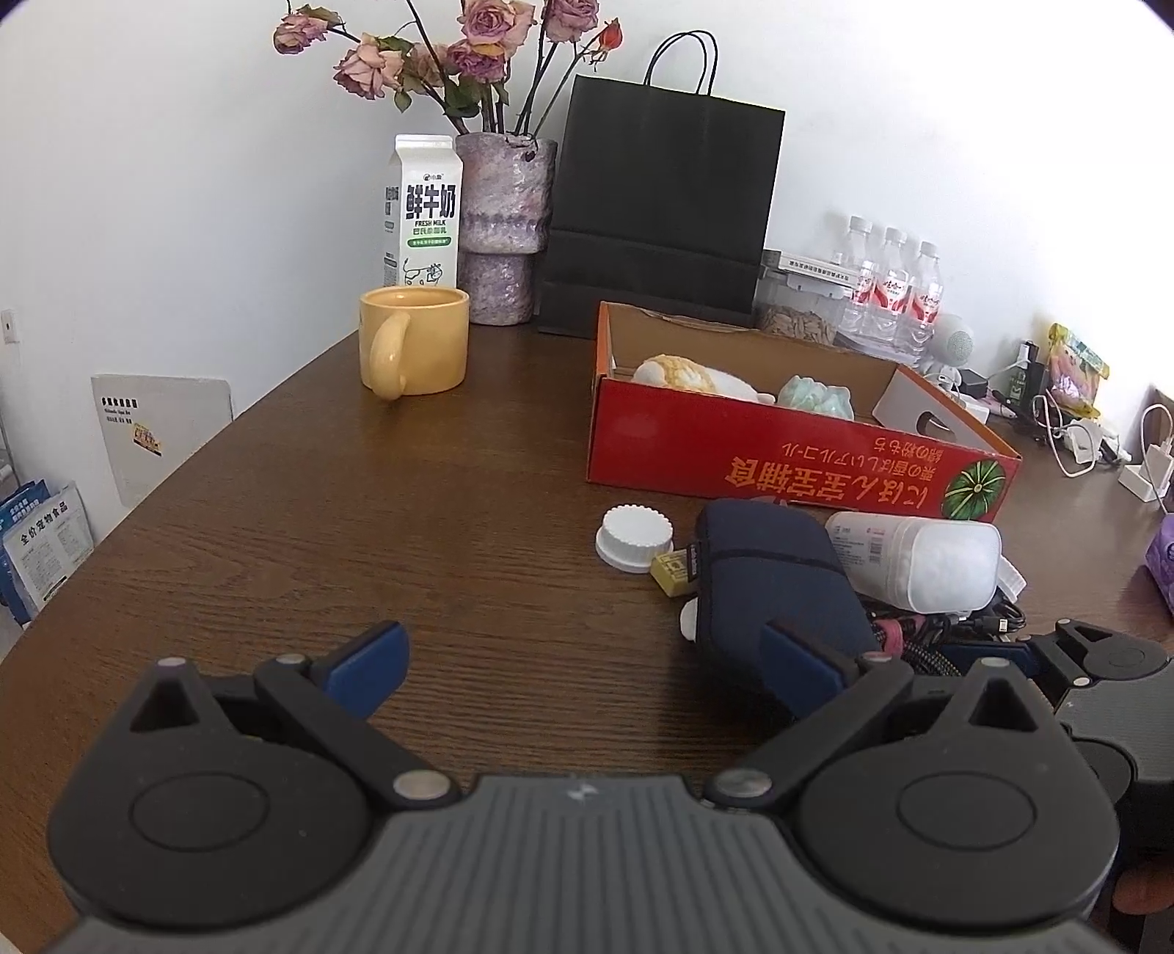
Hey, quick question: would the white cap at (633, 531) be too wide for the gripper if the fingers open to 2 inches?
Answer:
No.
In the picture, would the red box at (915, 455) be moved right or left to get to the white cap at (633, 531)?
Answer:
left
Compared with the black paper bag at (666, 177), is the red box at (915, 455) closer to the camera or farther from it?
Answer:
closer
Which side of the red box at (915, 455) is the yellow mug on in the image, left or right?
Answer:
left
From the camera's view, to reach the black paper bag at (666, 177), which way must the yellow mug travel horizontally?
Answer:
right
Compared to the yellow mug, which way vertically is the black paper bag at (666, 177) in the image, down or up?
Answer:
up
